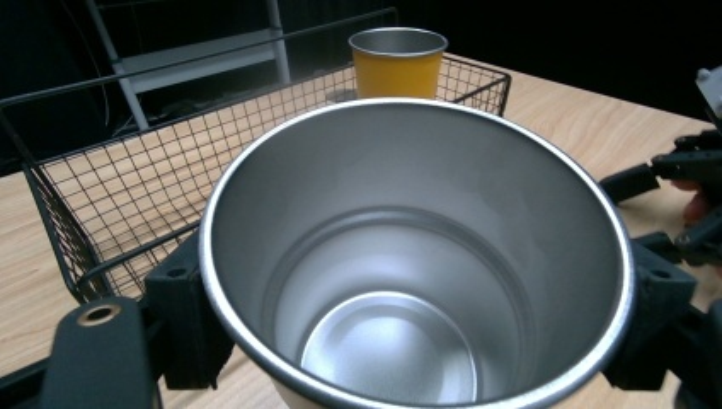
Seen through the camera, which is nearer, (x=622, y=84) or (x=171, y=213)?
(x=171, y=213)

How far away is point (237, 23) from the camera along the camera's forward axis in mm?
1948

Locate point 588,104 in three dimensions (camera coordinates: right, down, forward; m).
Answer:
(0.293, -0.129, 0.474)

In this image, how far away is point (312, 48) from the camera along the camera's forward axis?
7.556 feet

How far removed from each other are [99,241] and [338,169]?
0.293m

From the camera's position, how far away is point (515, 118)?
1.474 feet

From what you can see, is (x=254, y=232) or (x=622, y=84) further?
(x=622, y=84)

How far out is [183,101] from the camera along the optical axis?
6.683ft

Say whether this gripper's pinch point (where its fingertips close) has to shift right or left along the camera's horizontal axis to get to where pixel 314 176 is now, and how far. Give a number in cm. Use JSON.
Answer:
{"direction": "left", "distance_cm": 2.1}

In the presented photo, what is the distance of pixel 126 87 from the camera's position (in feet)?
4.935

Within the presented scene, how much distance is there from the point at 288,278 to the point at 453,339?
59mm

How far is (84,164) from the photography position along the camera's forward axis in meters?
0.397

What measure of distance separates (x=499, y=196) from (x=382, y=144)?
3.2 centimetres

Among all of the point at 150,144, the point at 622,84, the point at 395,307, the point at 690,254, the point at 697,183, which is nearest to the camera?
the point at 395,307

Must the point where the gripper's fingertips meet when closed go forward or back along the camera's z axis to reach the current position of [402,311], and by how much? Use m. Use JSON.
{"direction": "forward", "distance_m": 0.018}

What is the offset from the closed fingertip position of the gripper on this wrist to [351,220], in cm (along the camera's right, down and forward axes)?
(-1.2, -0.3, -0.4)

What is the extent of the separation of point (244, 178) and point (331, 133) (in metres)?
0.025

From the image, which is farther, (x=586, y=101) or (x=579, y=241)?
(x=586, y=101)

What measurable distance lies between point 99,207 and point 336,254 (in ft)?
1.057

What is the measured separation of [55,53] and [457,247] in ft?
5.235

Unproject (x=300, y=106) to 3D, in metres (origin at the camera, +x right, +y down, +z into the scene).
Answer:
(-0.081, -0.131, 0.493)

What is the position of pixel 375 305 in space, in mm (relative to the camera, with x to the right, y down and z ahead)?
(5, 36, 133)

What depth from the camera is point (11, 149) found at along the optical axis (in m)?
1.440

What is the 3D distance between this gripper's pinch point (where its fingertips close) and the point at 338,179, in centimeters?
2.6

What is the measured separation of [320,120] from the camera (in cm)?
8.7

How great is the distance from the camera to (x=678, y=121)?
431 mm

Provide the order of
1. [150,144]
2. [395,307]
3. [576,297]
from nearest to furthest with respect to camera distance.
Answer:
1. [576,297]
2. [395,307]
3. [150,144]
